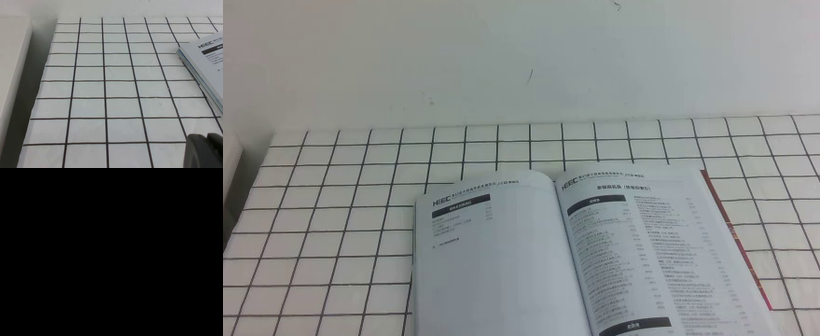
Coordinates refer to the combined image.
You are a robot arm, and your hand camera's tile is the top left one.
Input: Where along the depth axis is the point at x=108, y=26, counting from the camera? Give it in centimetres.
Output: Roughly 55.1 centimetres from the viewpoint.
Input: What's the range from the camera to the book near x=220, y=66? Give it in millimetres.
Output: 415 millimetres from the camera.
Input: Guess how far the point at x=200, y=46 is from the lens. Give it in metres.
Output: Somewhere near 0.461 metres.
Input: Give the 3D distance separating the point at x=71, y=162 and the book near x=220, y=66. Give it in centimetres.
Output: 28.9 centimetres
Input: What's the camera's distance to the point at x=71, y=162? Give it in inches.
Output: The depth is 11.0 inches.
